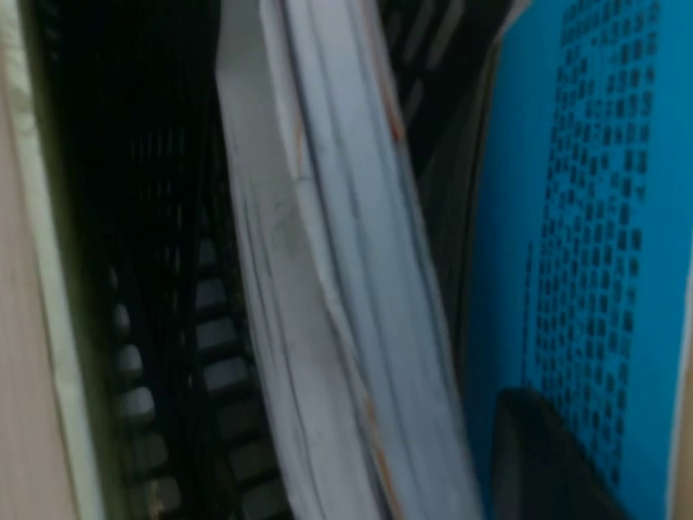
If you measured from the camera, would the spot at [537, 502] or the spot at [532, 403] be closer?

the spot at [537, 502]

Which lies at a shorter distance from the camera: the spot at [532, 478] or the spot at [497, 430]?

the spot at [532, 478]

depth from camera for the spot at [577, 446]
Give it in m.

0.094 m

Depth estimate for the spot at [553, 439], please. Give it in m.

0.090 m

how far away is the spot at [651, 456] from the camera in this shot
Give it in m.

0.077 m

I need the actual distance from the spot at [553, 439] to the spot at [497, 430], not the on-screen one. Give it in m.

0.020 m

